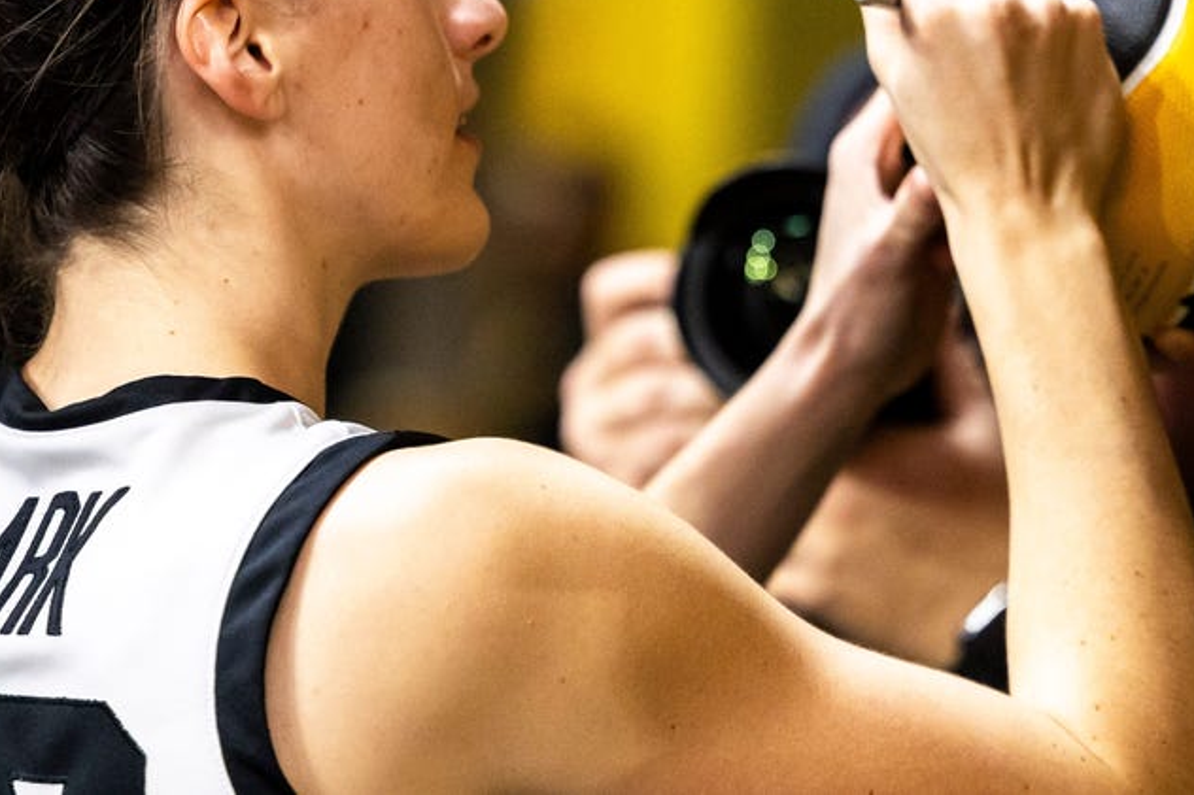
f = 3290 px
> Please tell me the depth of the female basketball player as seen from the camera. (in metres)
About 1.47 m.
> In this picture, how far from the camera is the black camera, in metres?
Estimated at 1.81 m.
